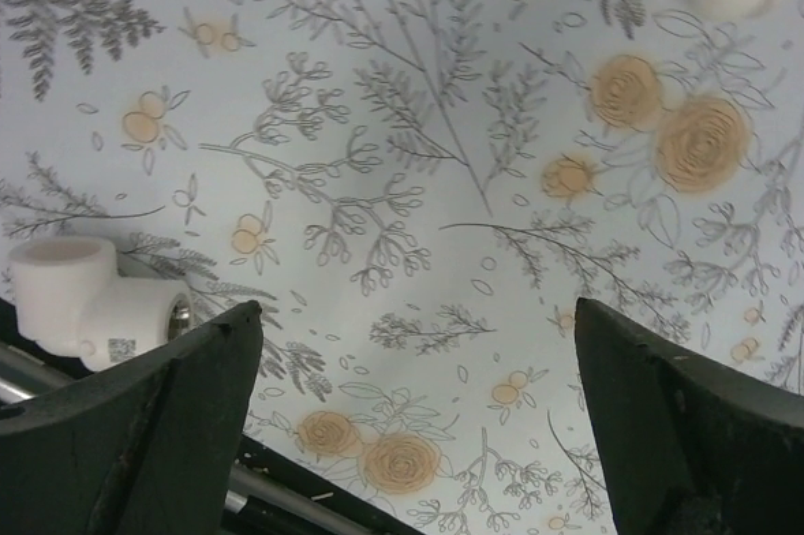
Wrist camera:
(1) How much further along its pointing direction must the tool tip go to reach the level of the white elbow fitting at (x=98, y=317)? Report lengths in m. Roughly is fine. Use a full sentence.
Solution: Moving straight along its axis, the tool tip reaches the level of the white elbow fitting at (x=98, y=317) after 0.02 metres.
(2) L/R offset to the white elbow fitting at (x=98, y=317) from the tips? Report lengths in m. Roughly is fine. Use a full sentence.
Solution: The off-center distance of the white elbow fitting at (x=98, y=317) from the gripper centerline is 0.12 metres to the left.
